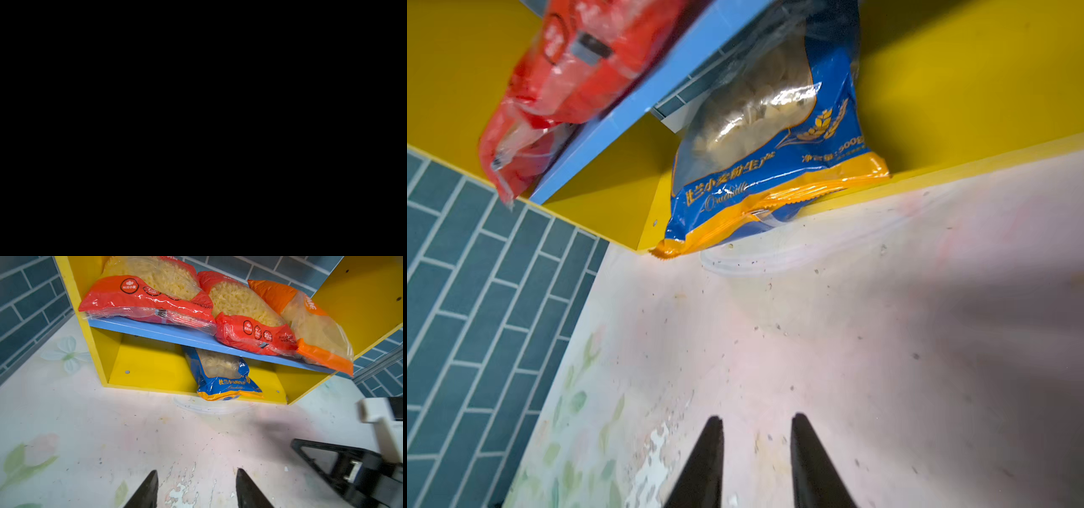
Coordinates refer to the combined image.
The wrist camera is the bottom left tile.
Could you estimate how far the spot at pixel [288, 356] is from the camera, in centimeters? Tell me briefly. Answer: It's 28.9 centimeters away.
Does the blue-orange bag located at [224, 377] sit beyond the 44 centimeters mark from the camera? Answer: No
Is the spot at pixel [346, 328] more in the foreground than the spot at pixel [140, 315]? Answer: No
